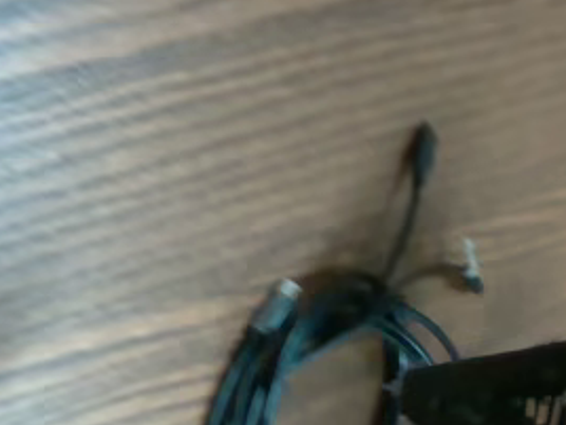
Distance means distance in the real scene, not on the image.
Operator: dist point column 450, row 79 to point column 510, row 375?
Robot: 0.200 meters or so.
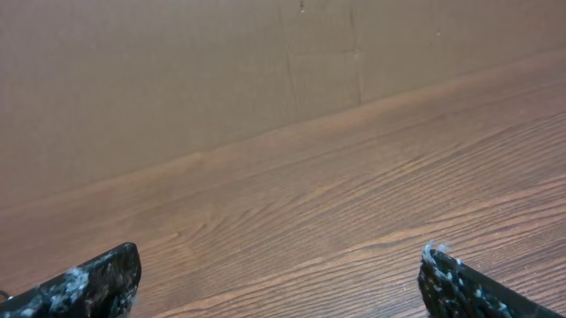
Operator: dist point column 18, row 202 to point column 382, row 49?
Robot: 0.825 meters or so.
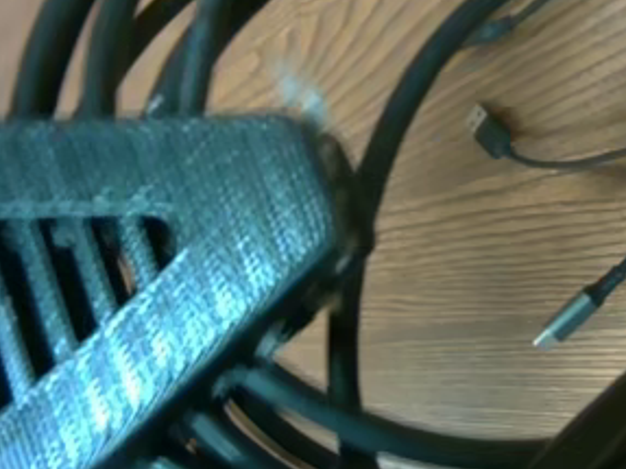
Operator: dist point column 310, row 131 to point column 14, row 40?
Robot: 0.799 meters or so.
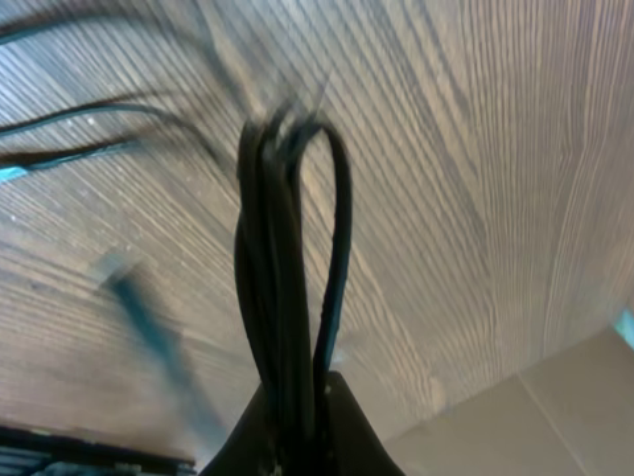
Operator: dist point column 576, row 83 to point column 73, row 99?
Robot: 0.342 meters or so.
